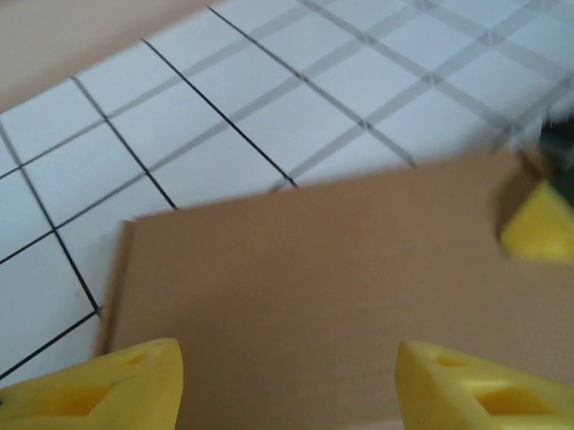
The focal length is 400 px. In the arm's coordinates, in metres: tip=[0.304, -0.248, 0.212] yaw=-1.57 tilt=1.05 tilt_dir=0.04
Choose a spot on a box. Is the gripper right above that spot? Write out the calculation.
Box: pixel (314, 273)
Going straight down, the gripper lands at: (306, 421)
Gap right in the picture ~ 0.007 m
Gap up in the picture ~ 0.083 m
Picture right, in the arm's axes = (cos(yaw), sin(yaw)) = (cos(-1.57), sin(-1.57)) = (0.001, -1.000)
Picture up, in the arm's axes = (-sin(yaw), cos(yaw)) = (1.000, 0.001)
Move = gap right * picture right + gap up * picture up = 0.007 * (0.001, -1.000) + 0.083 * (1.000, 0.001) = (0.083, -0.007) m
Target = tip + move = (0.304, -0.248) + (0.083, -0.007) = (0.387, -0.255) m
Length of the move = sqrt(0.083**2 + (-0.007)**2) = 0.083 m
Lined up (within 0.02 m)? 0.083 >= 0.02, so no
